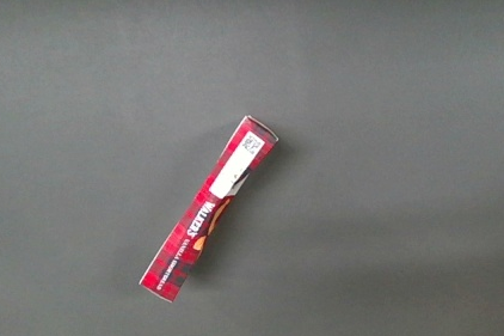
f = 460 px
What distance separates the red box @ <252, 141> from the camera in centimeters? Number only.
47.4
